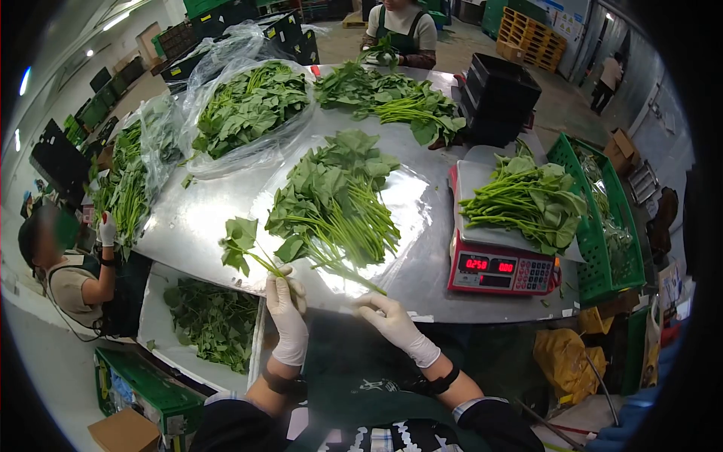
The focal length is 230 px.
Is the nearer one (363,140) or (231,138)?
(363,140)

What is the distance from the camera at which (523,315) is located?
43.3 cm

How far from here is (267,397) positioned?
0.308 m

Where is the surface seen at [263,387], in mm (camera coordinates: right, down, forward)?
(-156, 298, 321)

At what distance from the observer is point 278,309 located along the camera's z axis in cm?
34.8

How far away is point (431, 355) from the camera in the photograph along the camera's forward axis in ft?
1.113

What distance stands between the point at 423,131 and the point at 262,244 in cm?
60.9

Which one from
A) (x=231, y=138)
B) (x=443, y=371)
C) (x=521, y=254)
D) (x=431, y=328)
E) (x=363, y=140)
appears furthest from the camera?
(x=231, y=138)

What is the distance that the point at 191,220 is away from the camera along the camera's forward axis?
0.622m

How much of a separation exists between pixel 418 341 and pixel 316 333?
367 mm

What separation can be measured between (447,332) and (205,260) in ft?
2.327

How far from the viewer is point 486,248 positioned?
43.7 cm

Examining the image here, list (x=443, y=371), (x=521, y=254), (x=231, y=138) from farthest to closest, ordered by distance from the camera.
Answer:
(x=231, y=138)
(x=521, y=254)
(x=443, y=371)

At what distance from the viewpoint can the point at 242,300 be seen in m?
0.947

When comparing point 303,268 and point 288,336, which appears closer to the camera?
point 288,336

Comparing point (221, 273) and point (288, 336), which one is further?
point (221, 273)

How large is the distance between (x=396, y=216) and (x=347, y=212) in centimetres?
13.4

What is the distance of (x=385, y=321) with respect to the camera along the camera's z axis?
0.368 meters

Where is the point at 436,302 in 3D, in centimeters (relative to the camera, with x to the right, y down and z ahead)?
(19.6, 17.9, 47.3)

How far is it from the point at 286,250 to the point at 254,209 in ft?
0.536

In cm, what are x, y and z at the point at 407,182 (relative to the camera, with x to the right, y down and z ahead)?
(15.8, -11.2, 61.4)

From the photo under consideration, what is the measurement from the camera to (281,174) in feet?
2.178

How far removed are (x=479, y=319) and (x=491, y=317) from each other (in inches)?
1.44
